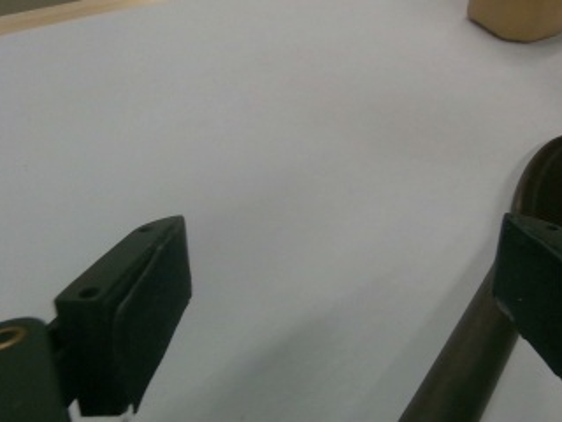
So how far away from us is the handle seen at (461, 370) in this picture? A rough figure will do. 13cm
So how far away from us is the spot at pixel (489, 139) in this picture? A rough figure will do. 21cm
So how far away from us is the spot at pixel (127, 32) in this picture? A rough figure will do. 30cm
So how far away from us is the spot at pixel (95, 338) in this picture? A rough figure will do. 7cm
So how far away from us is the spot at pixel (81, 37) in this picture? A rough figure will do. 29cm
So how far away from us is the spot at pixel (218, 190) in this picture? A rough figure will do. 19cm
